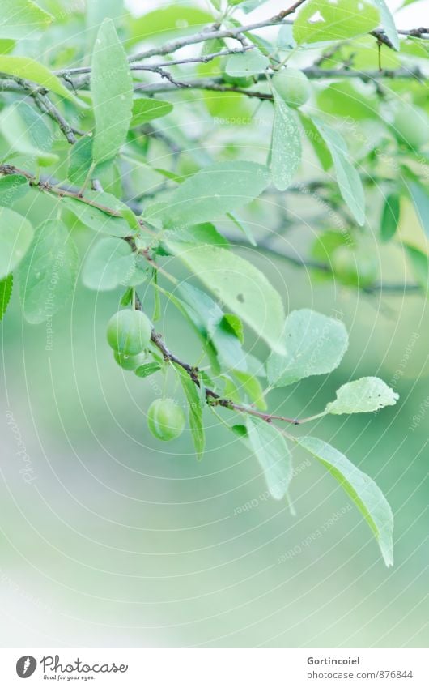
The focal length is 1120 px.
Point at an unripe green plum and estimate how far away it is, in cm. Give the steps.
Pixel: (129, 331)
Edges: (121, 354), (136, 310)
Apparent size = √((136 − 121)² + (354 − 310)²) = 46 px
Physical size ≈ 1.7 cm
Depth = focal length × physical size / apparent size = 1120 × 1.7 / 46 = 41.4 cm
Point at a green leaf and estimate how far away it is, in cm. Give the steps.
Pixel: (110, 94)
Edges: (110, 19), (110, 159)
Apparent size = 159 − 19 = 140 px
Physical size ≈ 5.0 cm
Depth = focal length × physical size / apparent size = 1120 × 5.0 / 140 = 40.0 cm
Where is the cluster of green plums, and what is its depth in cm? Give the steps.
Pixel: (133, 357)
Edges: (118, 310), (173, 438)
Apparent size = √((173 − 118)² + (438 − 310)²) = 139 px
Physical size ≈ 5.1 cm
Depth = focal length × physical size / apparent size = 1120 × 5.1 / 139 = 41.1 cm
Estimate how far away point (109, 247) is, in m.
0.406
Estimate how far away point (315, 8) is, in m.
0.468
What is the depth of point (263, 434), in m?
0.432
